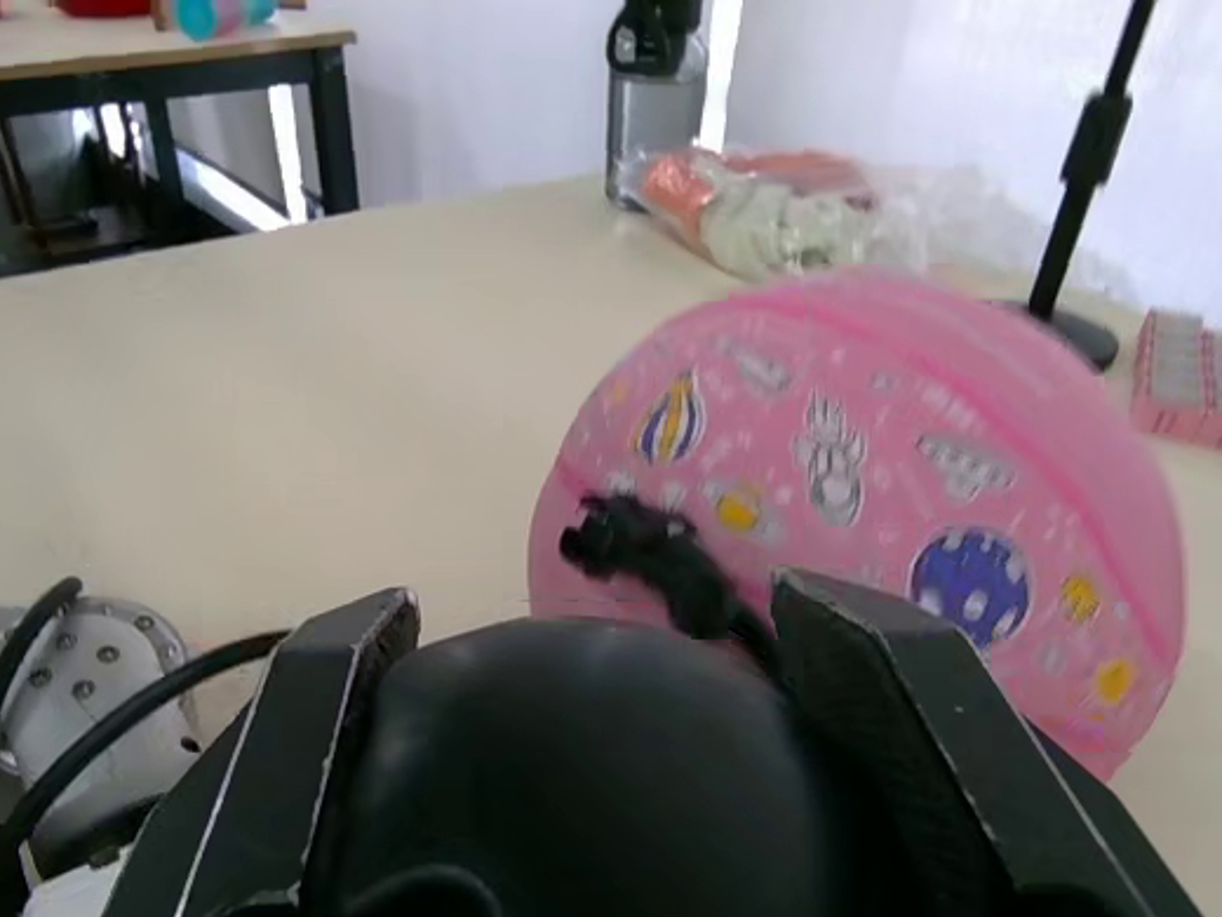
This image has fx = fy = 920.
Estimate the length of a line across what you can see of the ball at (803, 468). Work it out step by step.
Real size ≈ 15.8 cm
Opposite edges: (583, 404), (1185, 580)
Apparent size = √((1185 − 583)² + (580 − 404)²) = 627 px
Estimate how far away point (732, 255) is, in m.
0.697
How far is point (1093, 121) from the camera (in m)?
0.532
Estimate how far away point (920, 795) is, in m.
0.065
